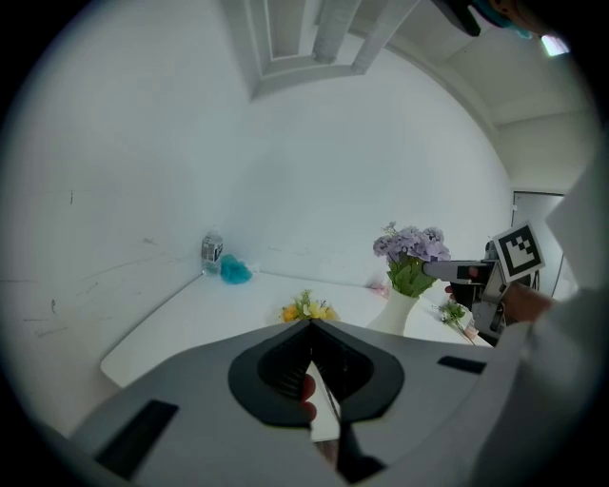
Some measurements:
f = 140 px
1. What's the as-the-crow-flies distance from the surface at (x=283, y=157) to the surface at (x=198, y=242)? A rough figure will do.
My estimate is 49 centimeters.
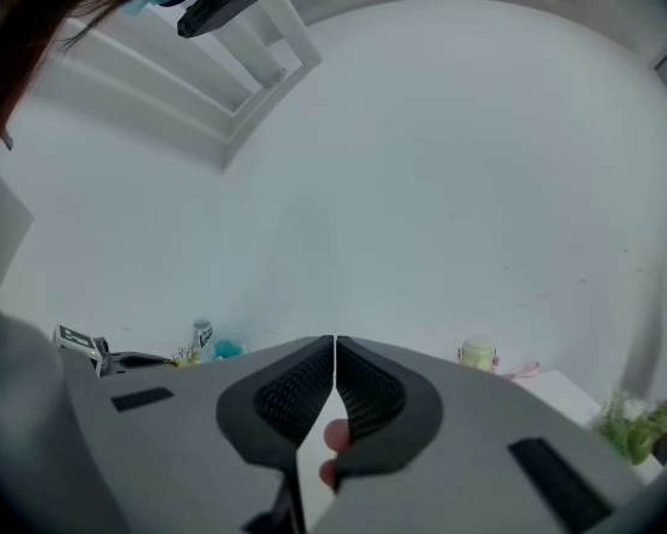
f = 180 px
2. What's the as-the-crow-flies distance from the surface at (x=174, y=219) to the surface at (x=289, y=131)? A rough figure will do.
My estimate is 55 centimeters.
